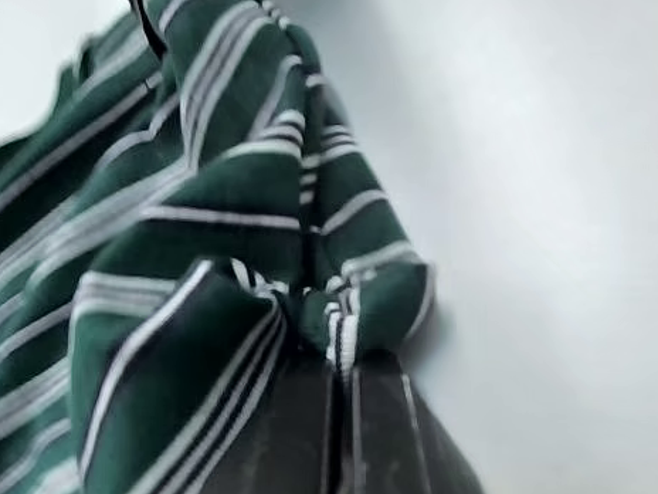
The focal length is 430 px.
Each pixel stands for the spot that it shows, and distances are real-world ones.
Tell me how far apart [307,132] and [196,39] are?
52 mm

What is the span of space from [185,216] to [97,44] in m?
0.156

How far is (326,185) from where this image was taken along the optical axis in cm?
10.9

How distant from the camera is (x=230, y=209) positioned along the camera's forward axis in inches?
4.12

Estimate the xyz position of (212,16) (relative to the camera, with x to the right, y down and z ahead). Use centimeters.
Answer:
(-3.5, -6.8, 14.2)

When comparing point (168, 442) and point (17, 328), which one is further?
point (17, 328)

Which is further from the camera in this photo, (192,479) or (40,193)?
(40,193)

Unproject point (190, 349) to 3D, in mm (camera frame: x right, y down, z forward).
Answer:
(-25, 19, 76)

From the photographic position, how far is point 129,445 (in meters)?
0.071

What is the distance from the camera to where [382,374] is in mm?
71

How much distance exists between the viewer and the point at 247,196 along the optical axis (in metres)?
0.105

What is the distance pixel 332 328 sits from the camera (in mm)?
82

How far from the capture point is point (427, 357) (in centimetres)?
9.3

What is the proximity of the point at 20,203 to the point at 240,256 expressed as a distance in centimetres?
14.2

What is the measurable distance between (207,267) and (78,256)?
0.243 ft

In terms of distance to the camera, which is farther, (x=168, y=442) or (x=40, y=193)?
(x=40, y=193)

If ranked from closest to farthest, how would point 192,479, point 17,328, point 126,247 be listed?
point 192,479 → point 126,247 → point 17,328

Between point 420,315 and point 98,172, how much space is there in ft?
0.467

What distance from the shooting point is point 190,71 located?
13.6cm

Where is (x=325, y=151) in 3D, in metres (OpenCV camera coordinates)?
(-0.001, -0.024, 0.114)

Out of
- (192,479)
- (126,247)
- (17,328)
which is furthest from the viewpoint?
(17,328)

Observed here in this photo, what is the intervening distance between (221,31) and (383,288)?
9.7 centimetres

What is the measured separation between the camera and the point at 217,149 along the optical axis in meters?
0.121
